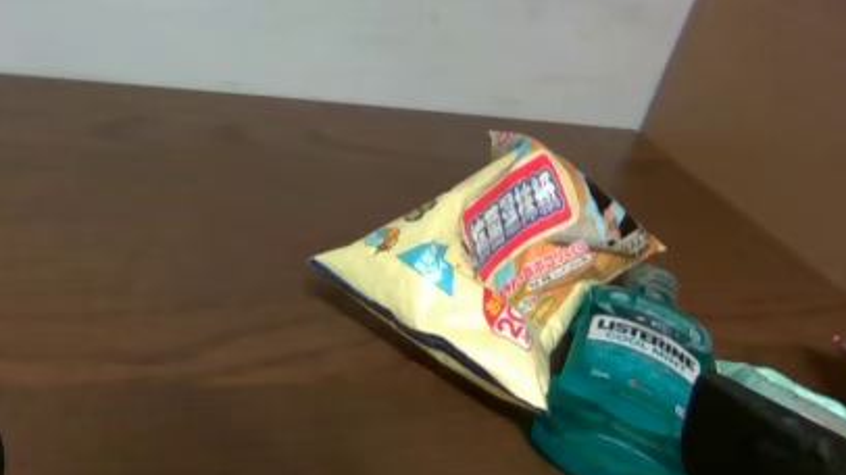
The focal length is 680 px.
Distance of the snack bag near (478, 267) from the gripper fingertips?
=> 27.6cm
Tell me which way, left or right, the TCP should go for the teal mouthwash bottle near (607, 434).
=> Right
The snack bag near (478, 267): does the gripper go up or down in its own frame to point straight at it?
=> Down
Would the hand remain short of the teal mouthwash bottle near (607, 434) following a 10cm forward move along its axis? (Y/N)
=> Y
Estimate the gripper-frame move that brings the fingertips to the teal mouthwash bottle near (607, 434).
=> 12.6cm right, 15.0cm down and 16.1cm forward
